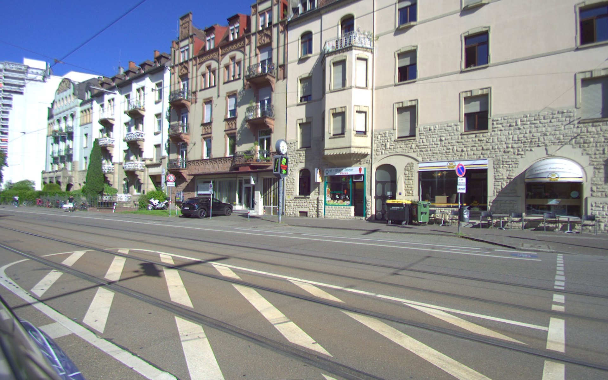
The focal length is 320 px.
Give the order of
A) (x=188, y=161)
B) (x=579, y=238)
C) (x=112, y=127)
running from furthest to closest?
(x=112, y=127) → (x=188, y=161) → (x=579, y=238)

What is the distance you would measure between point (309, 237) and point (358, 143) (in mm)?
8735

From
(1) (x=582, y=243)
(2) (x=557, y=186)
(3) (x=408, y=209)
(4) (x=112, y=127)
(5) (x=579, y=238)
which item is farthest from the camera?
(4) (x=112, y=127)

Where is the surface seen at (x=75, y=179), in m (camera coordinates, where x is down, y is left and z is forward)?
(-1.50, 34.67, 48.92)

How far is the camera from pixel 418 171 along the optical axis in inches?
747

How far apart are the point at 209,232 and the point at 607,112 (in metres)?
19.1

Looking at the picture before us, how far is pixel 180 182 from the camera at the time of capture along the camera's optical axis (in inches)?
1308

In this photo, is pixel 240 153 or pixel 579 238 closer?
pixel 579 238

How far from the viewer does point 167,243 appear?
10.3m

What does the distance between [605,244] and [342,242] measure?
366 inches

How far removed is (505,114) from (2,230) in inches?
983

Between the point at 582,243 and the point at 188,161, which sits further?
the point at 188,161

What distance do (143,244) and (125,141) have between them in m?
36.1

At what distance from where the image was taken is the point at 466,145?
1750 cm

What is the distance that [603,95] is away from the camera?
1447 centimetres

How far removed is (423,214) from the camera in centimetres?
1736

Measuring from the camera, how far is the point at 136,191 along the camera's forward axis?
38820mm

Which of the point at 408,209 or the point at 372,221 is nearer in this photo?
the point at 408,209

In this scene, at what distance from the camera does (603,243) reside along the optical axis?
11.4 m

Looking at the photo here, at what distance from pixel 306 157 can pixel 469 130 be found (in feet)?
35.6

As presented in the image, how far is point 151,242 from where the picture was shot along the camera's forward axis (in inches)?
417

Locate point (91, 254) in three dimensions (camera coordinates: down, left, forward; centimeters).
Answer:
(163, 535, 812)

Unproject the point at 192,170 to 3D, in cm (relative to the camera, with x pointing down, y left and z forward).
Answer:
(-180, 1084, 3205)
